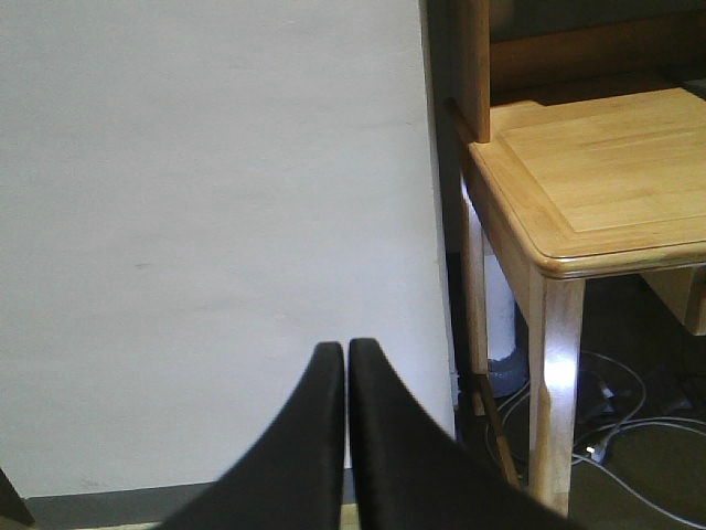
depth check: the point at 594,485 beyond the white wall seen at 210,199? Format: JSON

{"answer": true}

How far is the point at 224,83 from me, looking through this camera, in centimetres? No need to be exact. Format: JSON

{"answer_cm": 71}

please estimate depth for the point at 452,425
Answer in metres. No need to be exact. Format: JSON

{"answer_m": 1.03}

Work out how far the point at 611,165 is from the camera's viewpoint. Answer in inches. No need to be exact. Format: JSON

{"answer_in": 25}

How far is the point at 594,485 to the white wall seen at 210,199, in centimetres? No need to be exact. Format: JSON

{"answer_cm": 95}

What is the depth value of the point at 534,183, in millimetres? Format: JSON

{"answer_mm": 621}

